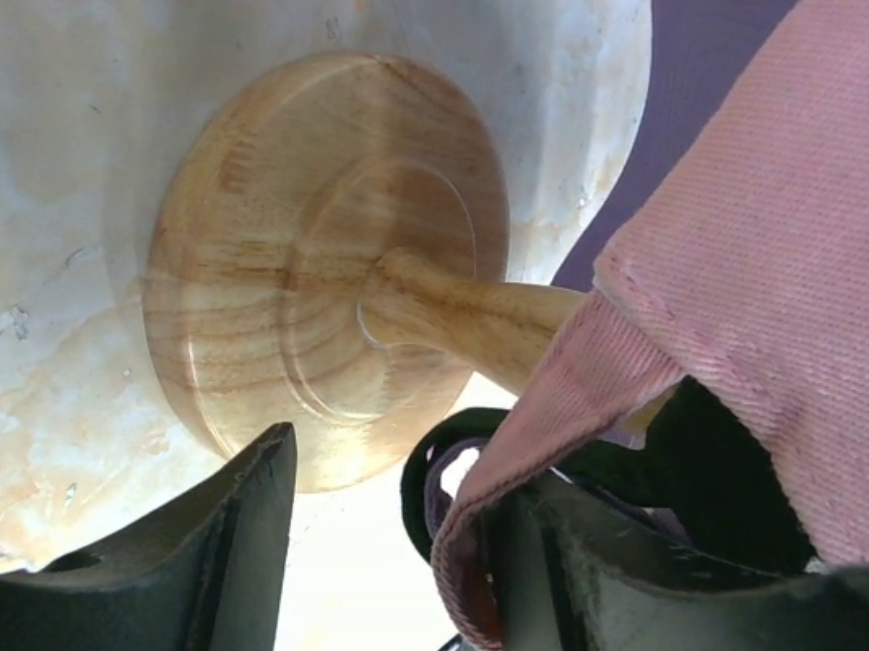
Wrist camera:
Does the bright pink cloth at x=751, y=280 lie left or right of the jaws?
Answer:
Right.
